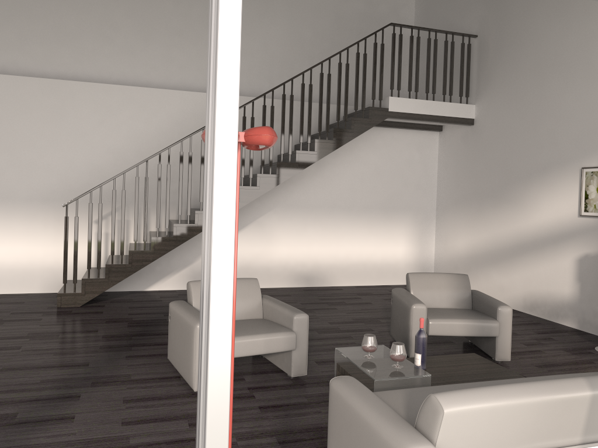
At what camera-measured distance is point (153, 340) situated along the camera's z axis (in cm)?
511

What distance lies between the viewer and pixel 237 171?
2445 mm

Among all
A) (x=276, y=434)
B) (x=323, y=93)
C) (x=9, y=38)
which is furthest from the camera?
(x=323, y=93)

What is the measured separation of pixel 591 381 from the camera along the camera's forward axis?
2251 millimetres

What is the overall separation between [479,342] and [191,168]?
4091 millimetres

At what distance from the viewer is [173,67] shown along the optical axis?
8.68 metres

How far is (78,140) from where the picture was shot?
289 inches

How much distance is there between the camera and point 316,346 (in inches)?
201

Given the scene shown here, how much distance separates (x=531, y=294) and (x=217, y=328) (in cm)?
660

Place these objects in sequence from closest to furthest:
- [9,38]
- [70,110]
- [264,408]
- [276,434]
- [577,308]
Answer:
1. [276,434]
2. [264,408]
3. [577,308]
4. [70,110]
5. [9,38]

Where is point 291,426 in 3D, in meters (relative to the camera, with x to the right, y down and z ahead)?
(-0.05, 1.43, 3.31)

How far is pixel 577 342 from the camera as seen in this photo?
5.58m

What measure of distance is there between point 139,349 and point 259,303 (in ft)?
4.04

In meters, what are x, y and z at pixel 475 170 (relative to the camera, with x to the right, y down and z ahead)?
(2.76, -0.53, 8.10)

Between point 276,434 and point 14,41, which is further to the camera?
point 14,41

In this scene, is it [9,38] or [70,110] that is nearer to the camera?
[70,110]

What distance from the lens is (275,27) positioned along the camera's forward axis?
30.2 ft

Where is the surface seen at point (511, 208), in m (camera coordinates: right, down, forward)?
(2.99, 0.06, 7.29)

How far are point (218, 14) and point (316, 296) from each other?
6.70 meters

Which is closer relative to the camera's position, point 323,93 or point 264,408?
point 264,408

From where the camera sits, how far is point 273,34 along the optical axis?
361 inches

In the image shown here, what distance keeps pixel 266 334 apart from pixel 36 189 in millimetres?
4848

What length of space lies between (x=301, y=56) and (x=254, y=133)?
7.40m
